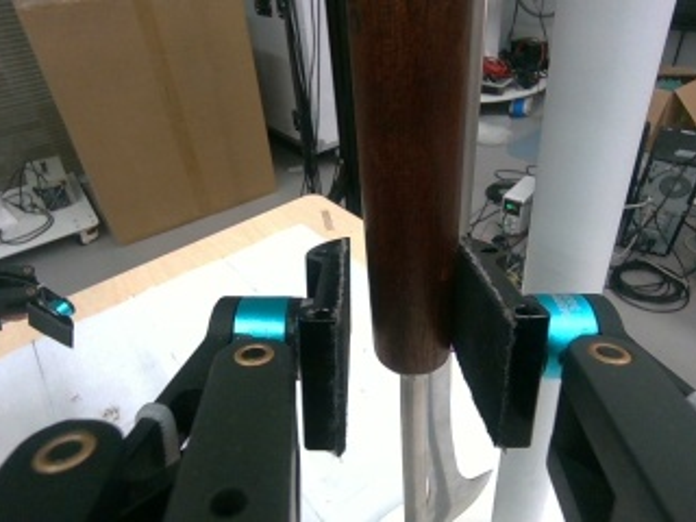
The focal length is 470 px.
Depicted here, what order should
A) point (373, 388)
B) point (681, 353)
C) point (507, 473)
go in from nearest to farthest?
point (507, 473) < point (373, 388) < point (681, 353)

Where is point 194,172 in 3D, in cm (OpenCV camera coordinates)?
(-65.6, -37.8, 202.9)

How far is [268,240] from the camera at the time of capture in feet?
2.329

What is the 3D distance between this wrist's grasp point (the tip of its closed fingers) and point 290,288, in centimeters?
50.7

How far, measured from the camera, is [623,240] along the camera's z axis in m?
1.648

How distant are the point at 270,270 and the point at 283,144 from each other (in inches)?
83.97

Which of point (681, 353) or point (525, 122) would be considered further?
point (525, 122)

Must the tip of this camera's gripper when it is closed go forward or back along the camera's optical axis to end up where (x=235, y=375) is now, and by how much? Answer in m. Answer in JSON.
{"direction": "back", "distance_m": 0.050}

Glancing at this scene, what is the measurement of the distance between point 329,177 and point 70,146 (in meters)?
1.363

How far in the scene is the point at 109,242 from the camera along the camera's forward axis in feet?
6.605

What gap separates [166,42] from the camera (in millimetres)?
1738

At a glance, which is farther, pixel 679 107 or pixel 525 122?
pixel 525 122

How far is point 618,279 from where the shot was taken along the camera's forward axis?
1538 millimetres

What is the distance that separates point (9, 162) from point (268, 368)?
282.1cm

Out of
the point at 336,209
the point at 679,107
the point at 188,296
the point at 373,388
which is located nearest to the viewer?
the point at 373,388

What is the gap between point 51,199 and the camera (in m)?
2.107

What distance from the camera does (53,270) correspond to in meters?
1.876

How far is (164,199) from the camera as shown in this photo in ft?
6.564

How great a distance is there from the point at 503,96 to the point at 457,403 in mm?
2675

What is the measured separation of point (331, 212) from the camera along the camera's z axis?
2.619 feet

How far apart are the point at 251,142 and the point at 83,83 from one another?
2.247ft

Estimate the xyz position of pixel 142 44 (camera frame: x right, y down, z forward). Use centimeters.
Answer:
(-74.0, -78.0, 169.8)

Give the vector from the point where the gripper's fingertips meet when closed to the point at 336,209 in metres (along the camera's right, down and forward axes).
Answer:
(-0.030, -0.093, 0.693)

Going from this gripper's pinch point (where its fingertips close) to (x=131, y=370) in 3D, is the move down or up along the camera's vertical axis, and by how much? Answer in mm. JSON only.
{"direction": "down", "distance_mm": 114}

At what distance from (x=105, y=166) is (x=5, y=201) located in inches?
29.57

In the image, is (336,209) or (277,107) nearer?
(336,209)

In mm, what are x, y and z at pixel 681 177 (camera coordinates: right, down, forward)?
(1044, -262, 1456)
